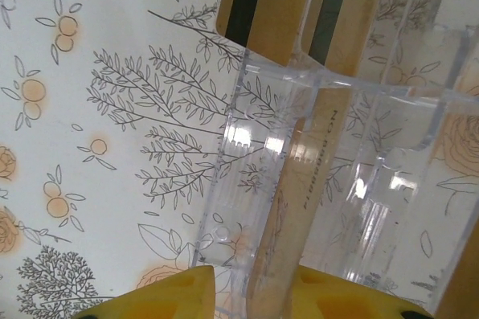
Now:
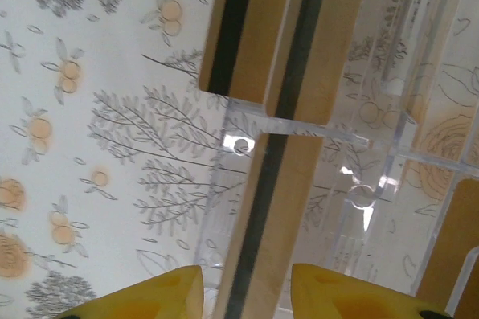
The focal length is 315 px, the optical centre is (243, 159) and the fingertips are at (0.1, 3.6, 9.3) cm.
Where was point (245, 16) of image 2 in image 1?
out of view
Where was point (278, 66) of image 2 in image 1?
out of view
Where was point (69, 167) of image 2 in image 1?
[65, 134]
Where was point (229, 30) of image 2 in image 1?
out of view
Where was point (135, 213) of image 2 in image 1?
[136, 184]
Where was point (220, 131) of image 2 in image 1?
[231, 95]
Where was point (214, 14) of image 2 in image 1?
out of view
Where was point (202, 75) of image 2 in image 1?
[219, 22]
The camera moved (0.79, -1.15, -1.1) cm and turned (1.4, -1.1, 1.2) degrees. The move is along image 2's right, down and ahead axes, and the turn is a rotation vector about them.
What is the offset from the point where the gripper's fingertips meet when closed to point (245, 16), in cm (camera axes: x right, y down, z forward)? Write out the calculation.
Same point in image 1: out of view, so can't triangulate
Depth ≈ 11.2 cm
Right of the camera = (x - centre x) × depth / focal length = (245 - 243) × 11.2 / 315 = 0.1 cm
Down from the camera = (y - centre y) × depth / focal length = (16 - 159) × 11.2 / 315 = -5.1 cm
Offset = (right, down, depth) - fingertips = (0.1, -5.1, 11.2) - (0.1, 3.6, 9.3) = (0.0, -8.7, 1.9) cm
If I closed now, would that point be between the fingertips? no
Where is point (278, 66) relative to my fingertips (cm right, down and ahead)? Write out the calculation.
Same point in image 1: out of view, so can't triangulate
Depth ≈ 8.1 cm
Right of the camera = (x - centre x) × depth / focal length = (278 - 243) × 8.1 / 315 = 0.9 cm
Down from the camera = (y - centre y) × depth / focal length = (66 - 159) × 8.1 / 315 = -2.4 cm
Offset = (right, down, depth) - fingertips = (0.9, -2.4, 8.1) - (0.1, 3.6, 9.3) = (0.8, -6.0, -1.2) cm
If I closed now, would that point be between the fingertips? no
